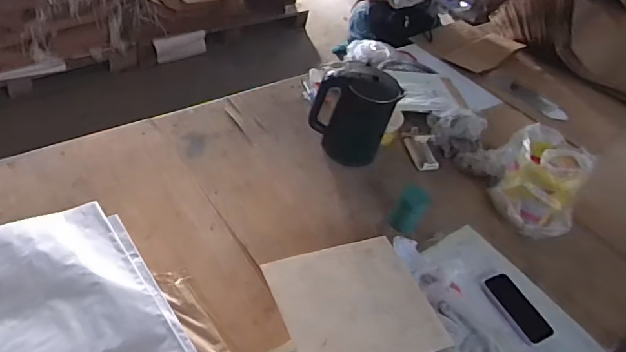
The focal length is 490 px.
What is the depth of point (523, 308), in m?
1.00
